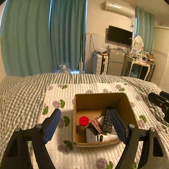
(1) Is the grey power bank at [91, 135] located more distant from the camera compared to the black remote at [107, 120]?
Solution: no
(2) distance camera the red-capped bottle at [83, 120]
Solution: 0.255 metres
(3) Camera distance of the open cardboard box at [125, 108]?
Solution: 0.302 metres
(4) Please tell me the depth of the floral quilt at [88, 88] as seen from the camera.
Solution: 0.481 metres
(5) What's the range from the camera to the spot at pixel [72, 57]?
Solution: 2.091 metres
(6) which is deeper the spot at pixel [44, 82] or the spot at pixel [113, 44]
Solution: the spot at pixel [113, 44]
